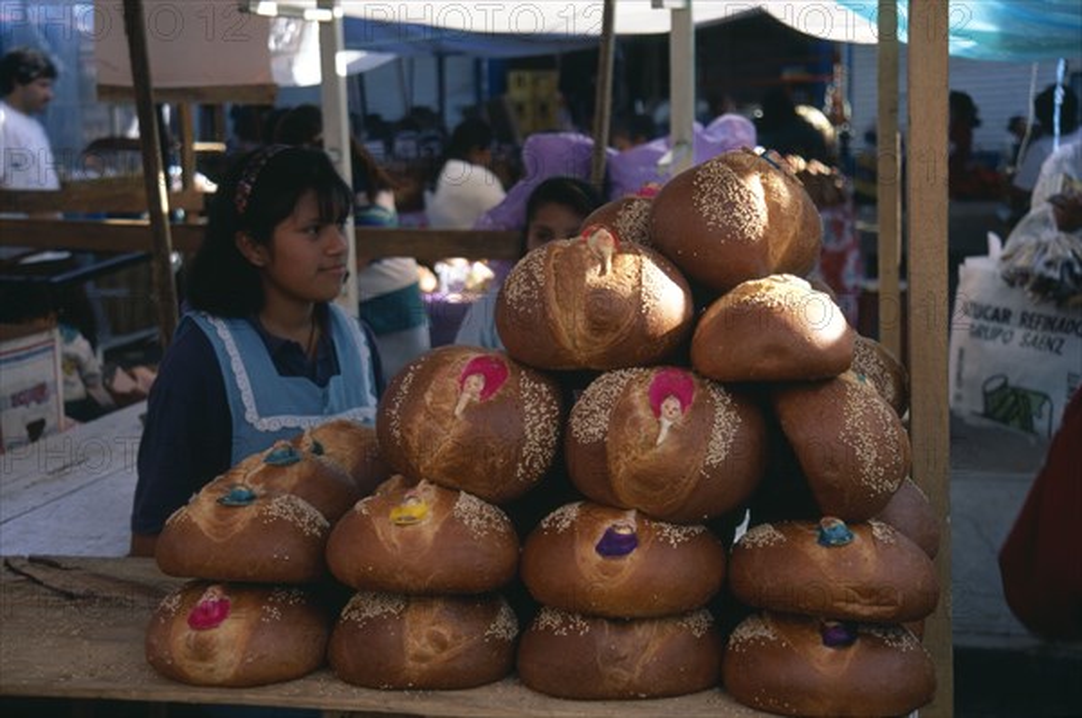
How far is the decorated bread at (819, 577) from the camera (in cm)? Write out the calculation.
Edge pixels: (728, 563), (937, 577)
Real size ≈ 28.8 cm
Size in the image = √((937 − 728)² + (577 − 563)²) = 209 px
Focal length ≈ 1260 px
Depth = focal length × real size / size in the image = 1260 × 28.8 / 209 = 173.6 cm
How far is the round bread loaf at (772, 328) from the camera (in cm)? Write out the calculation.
Edge pixels: (691, 340), (855, 338)
Real size ≈ 22.6 cm
Size in the image = √((855 − 691)² + (340 − 338)²) = 164 px
Depth = focal length × real size / size in the image = 1260 × 22.6 / 164 = 173.6 cm
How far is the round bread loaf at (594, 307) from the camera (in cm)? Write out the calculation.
Edge pixels: (495, 303), (694, 303)
Real size ≈ 28.7 cm
Size in the image = 694 − 495 = 199 px
Depth = focal length × real size / size in the image = 1260 × 28.7 / 199 = 181.7 cm
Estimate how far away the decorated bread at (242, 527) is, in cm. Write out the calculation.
Edge pixels: (157, 540), (325, 557)
Real size ≈ 25.1 cm
Size in the image = √((325 − 157)² + (557 − 540)²) = 169 px
Depth = focal length × real size / size in the image = 1260 × 25.1 / 169 = 187.1 cm
